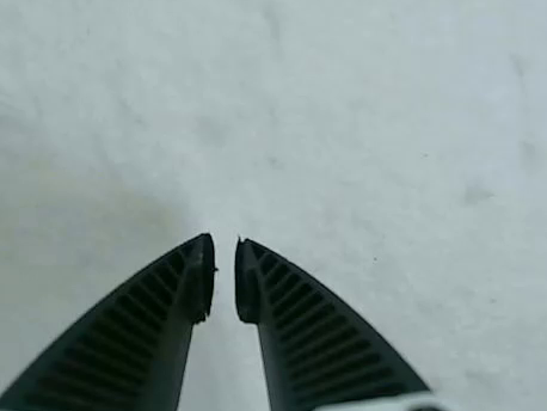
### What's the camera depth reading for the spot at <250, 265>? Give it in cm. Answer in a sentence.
As far as I can tell, the spot at <250, 265> is 12.3 cm from the camera.

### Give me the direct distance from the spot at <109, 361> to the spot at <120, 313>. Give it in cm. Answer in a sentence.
Measured in 3D, the distance from the spot at <109, 361> to the spot at <120, 313> is 1.2 cm.

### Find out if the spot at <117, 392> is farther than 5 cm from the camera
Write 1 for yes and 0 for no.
1

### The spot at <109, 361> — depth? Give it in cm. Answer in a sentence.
The distance from the camera to the spot at <109, 361> is 9.5 cm.

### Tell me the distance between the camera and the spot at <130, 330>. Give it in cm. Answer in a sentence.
The camera is separated from the spot at <130, 330> by 10.3 cm.

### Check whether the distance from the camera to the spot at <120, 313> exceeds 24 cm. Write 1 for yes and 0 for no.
0

